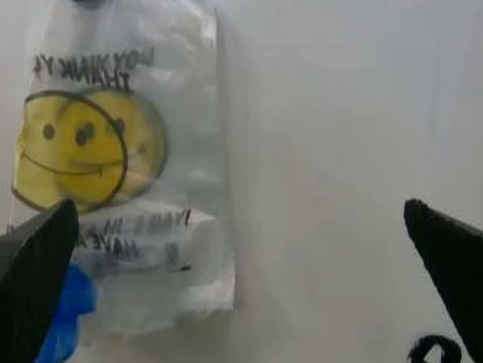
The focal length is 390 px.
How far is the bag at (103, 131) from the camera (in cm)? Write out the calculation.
Real span ~ 24.2 cm
Edge pixels: (18, 138), (219, 123)
Apparent span = sqrt((219 - 18)**2 + (138 - 123)**2) = 202 px
Distance from the camera = focal length * real span / apparent span = 390 * 24.2 / 202 = 46.7 cm
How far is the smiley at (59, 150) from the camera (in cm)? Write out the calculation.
Real span ~ 13.1 cm
Edge pixels: (16, 146), (127, 157)
Apparent span = sqrt((127 - 16)**2 + (157 - 146)**2) = 112 px
Distance from the camera = focal length * real span / apparent span = 390 * 13.1 / 112 = 45.6 cm
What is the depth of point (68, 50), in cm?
48.0
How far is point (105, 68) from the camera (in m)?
0.490
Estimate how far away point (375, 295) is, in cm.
48.9
